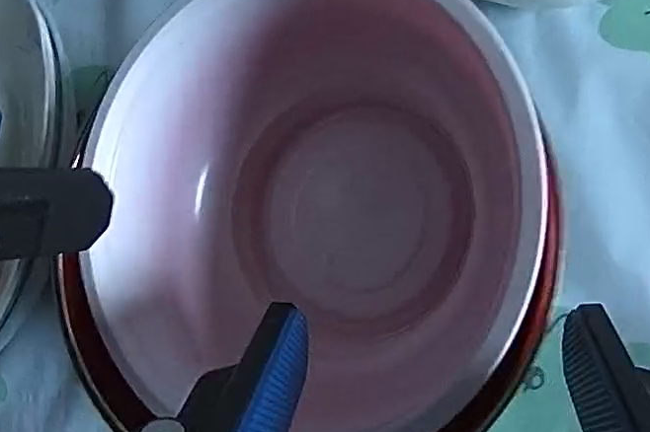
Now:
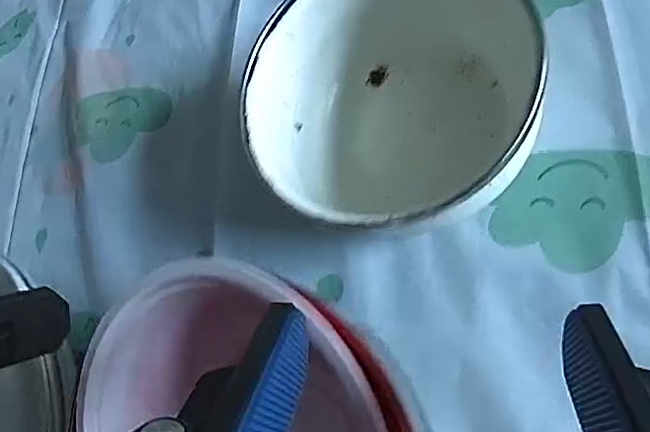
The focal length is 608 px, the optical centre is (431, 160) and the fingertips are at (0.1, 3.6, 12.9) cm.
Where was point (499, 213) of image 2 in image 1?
[611, 14]
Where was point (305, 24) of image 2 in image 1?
out of view
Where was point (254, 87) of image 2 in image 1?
out of view
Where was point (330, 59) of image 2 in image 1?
out of view
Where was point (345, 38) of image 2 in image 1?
out of view
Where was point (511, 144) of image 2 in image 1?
out of view
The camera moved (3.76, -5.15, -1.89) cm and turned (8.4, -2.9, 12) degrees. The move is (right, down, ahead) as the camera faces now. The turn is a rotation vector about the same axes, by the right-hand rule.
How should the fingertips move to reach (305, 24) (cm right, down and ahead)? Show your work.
In image 1: out of view, so can't triangulate
Depth by eye ≈ 22.5 cm
Right of the camera ≈ -4.8 cm
Down from the camera ≈ -5.2 cm
Offset = (right, down, depth) - fingertips = (-4.8, -5.2, 22.5) - (0.1, 3.6, 12.9) = (-4.9, -8.8, 9.6) cm
Between the fingers? no
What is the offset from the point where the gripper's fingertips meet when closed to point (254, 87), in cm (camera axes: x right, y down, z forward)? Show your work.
In image 1: out of view, so can't triangulate
Depth by eye ≈ 21.2 cm
Right of the camera ≈ -6.4 cm
Down from the camera ≈ -2.7 cm
Offset = (right, down, depth) - fingertips = (-6.4, -2.7, 21.2) - (0.1, 3.6, 12.9) = (-6.5, -6.3, 8.3) cm
Between the fingers? no
